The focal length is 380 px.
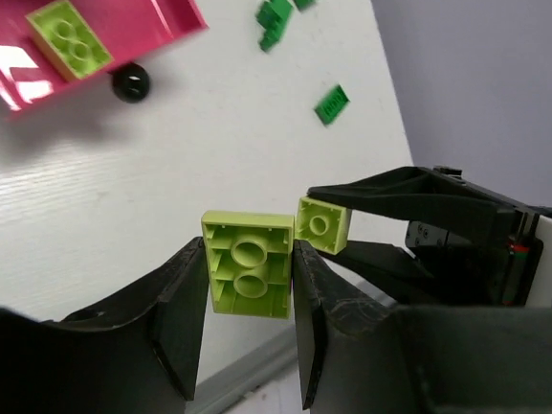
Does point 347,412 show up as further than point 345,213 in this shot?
No

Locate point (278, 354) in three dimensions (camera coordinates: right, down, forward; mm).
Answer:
(3, 176, 450)

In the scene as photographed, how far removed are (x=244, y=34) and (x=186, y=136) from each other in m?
0.17

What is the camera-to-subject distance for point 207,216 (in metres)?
0.13

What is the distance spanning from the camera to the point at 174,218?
1.259ft

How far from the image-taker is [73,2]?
10.77 inches

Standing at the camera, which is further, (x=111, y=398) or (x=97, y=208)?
(x=97, y=208)

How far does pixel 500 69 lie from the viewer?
614 mm

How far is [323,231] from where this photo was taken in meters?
0.25

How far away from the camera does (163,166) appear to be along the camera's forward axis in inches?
15.06

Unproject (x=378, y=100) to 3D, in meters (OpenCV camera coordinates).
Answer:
(0.176, -0.184, 0.649)

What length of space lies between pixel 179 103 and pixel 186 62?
5.1cm

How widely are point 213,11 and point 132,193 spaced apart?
246mm

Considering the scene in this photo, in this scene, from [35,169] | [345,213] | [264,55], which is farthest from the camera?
[264,55]

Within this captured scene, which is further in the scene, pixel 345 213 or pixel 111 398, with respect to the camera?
pixel 345 213

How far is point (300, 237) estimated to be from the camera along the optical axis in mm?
260

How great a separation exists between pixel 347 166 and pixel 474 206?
1.276 ft

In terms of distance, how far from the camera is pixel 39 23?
0.24 metres

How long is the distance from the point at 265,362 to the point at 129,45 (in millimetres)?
357

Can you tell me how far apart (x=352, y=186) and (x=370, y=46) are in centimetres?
48.6

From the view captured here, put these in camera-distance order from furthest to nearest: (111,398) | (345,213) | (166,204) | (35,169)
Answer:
(166,204)
(35,169)
(345,213)
(111,398)

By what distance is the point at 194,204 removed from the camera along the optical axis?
401mm

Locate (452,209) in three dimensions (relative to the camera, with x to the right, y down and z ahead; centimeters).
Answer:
(9.3, 0.1, 19.9)
